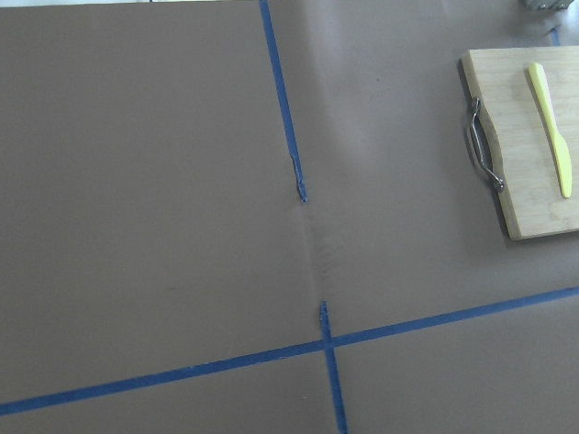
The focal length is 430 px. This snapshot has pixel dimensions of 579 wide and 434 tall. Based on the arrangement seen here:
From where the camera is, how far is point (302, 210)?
0.454 m

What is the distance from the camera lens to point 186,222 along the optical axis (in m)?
0.426

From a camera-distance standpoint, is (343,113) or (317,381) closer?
(317,381)

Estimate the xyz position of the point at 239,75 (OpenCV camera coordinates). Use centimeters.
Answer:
(-5.5, -15.7, 47.6)

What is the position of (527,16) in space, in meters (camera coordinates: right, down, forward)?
(0.325, -0.274, 0.583)

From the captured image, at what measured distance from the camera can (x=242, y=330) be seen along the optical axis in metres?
0.413

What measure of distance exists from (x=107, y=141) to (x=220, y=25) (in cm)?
18.6

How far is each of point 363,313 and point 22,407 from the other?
1.056ft

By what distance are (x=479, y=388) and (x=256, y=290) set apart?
0.256 metres

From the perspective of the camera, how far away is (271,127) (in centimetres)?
46.9

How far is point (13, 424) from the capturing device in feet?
1.174

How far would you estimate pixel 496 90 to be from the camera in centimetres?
52.3

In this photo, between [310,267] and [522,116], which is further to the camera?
[522,116]

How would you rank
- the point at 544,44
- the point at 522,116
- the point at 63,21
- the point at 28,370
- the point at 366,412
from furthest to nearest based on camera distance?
the point at 544,44 → the point at 522,116 → the point at 63,21 → the point at 366,412 → the point at 28,370

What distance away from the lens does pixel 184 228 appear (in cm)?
42.5

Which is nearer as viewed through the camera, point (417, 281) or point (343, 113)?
point (417, 281)

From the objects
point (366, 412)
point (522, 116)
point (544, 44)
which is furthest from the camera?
point (544, 44)

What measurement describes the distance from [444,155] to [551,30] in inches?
10.53

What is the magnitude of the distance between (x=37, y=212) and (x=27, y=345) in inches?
4.76

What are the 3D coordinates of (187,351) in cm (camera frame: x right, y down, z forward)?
(-9.5, 12.6, 39.9)

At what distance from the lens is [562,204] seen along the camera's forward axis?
503 mm

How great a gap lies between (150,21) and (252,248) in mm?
275

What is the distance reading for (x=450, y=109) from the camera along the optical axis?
522 millimetres
